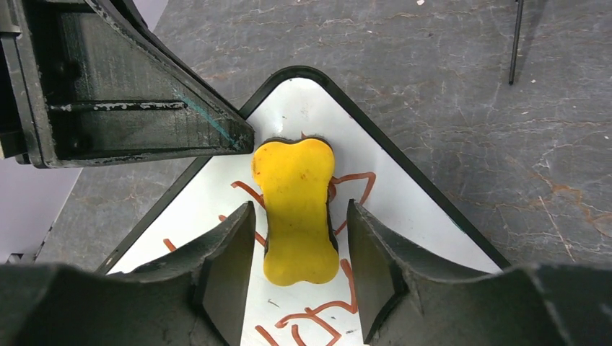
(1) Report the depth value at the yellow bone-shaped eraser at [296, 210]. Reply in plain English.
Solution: I'd estimate 0.143 m.
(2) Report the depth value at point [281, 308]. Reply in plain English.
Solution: I'd estimate 0.175 m.
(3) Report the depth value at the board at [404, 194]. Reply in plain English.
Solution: I'd estimate 0.161 m.
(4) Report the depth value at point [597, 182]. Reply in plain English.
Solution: I'd estimate 0.206 m.
